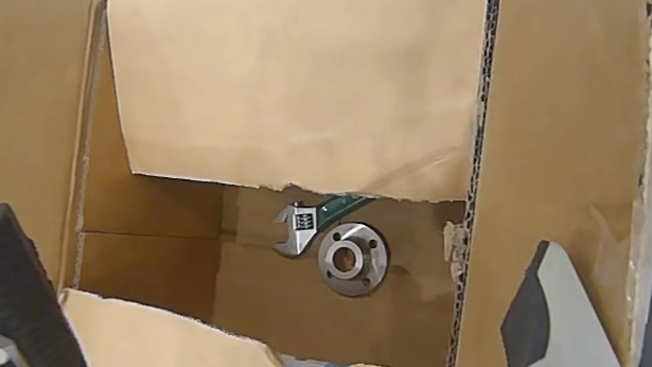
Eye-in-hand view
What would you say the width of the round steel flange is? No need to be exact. 5 cm
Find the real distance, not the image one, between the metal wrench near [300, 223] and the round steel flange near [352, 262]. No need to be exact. 5 cm
